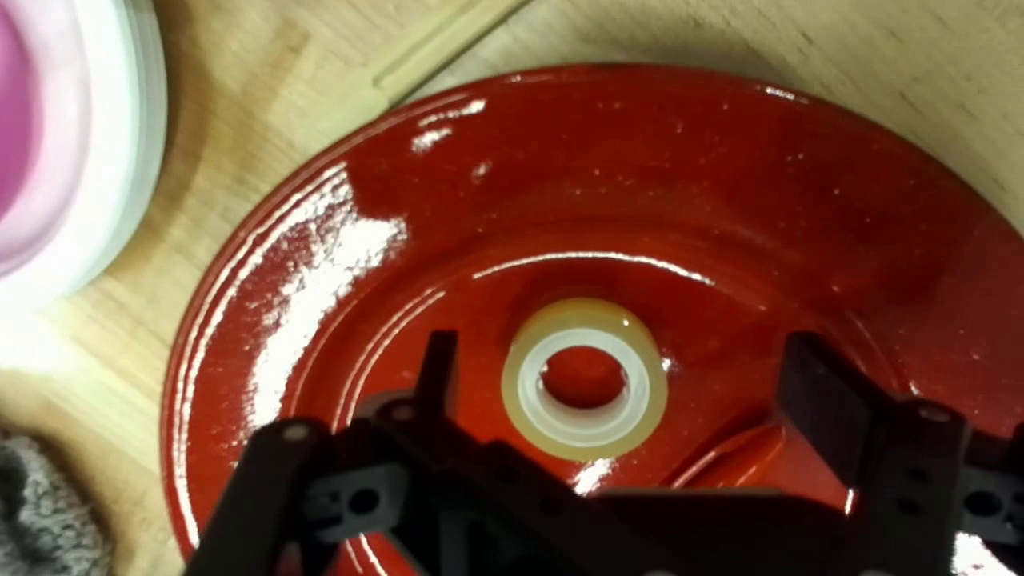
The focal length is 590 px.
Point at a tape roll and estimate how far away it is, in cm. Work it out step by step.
Location: (584, 423)
Edges: (571, 298), (594, 460)
Apparent size = sqrt((594 - 571)**2 + (460 - 298)**2) = 164 px
Real size ~ 4.7 cm
Depth = focal length * real size / apparent size = 590 * 4.7 / 164 = 16.9 cm
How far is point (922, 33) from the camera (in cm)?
14.0
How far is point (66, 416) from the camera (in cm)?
20.9
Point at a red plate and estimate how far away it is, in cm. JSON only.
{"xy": [632, 161], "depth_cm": 13.9}
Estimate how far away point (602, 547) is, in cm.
7.2
